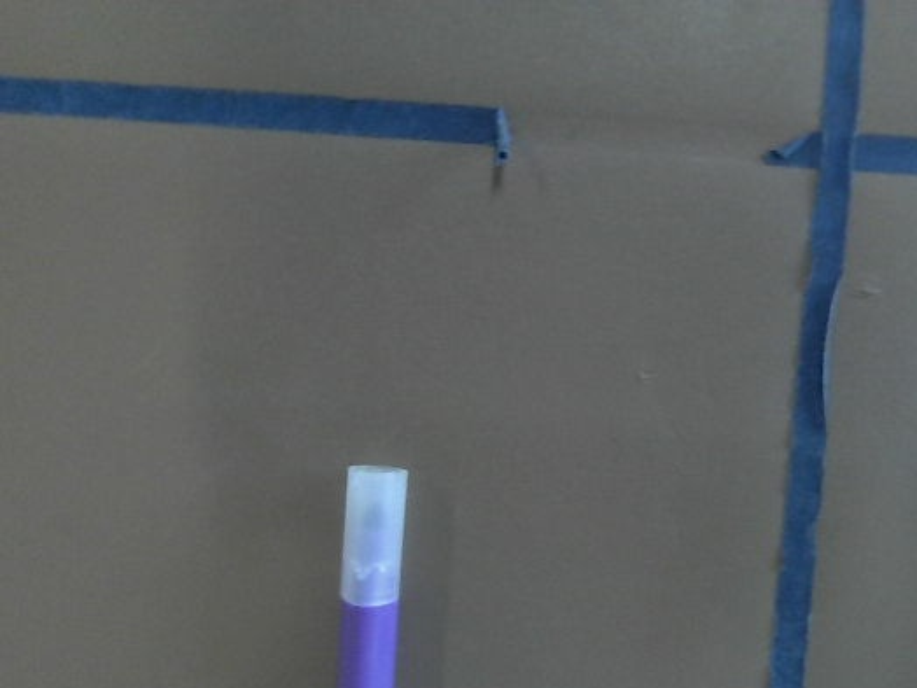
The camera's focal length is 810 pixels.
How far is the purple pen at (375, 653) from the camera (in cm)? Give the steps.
True size ~ 1.5 cm
Opposite edges: (340, 652), (396, 655)
Apparent size = sqrt((396 - 340)**2 + (655 - 652)**2) = 56 px
Distance from the camera = focal length * true size / apparent size = 810 * 1.5 / 56 = 21.7 cm
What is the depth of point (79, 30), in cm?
20.4
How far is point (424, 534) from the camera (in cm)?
21.4
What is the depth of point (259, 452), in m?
0.210
